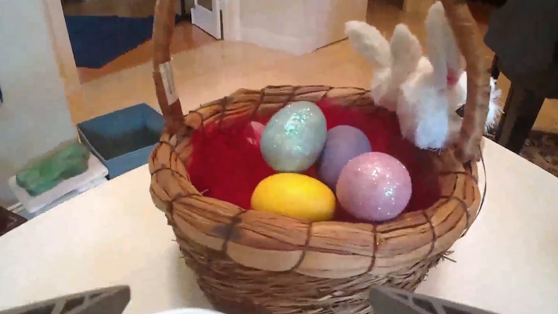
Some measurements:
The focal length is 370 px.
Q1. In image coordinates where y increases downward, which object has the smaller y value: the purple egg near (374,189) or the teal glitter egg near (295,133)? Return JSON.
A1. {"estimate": "the teal glitter egg"}

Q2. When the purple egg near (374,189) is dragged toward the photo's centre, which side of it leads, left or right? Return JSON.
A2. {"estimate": "left"}

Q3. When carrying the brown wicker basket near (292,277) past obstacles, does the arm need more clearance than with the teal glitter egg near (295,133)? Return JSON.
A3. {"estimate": "yes"}

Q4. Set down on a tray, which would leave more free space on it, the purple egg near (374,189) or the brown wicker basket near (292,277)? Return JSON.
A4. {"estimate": "the purple egg"}

